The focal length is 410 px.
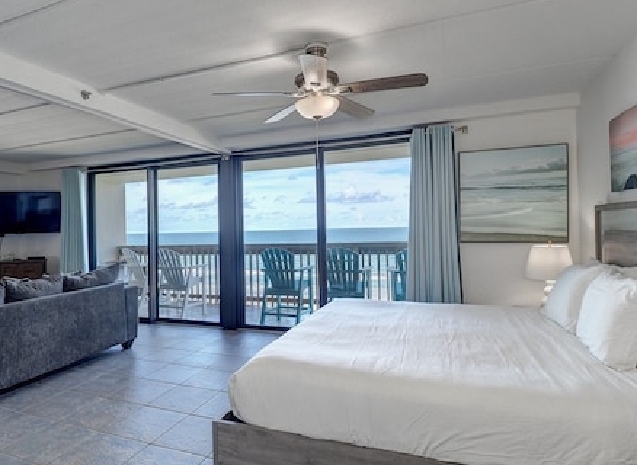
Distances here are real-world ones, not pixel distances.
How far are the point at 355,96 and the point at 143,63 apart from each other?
184 centimetres

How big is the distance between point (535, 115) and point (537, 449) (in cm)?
328

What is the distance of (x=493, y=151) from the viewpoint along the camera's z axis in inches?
161

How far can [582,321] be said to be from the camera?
2371mm

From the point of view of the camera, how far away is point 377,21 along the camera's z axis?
2.30m

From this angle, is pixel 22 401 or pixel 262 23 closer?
pixel 262 23

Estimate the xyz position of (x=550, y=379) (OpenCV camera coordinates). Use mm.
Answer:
(926, 602, 1804)

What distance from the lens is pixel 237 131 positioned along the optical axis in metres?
4.63

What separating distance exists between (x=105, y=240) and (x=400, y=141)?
15.1 ft

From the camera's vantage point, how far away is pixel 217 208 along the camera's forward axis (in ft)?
16.8

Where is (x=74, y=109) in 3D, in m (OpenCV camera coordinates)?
(-2.00, -1.01, 3.07)

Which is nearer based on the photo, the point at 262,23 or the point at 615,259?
the point at 262,23

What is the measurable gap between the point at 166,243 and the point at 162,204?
0.57m

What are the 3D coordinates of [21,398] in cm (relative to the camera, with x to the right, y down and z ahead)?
(-232, 130, 287)

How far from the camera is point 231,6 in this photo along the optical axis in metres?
2.02

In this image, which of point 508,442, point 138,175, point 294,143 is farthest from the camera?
point 138,175

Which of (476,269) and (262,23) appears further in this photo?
(476,269)

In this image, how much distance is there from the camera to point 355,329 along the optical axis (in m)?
2.64

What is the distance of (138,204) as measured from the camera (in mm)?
5774

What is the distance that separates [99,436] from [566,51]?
155 inches

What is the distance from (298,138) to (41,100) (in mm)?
2582

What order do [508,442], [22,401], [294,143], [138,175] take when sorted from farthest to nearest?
[138,175] > [294,143] > [22,401] > [508,442]

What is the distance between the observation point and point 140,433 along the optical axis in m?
2.47
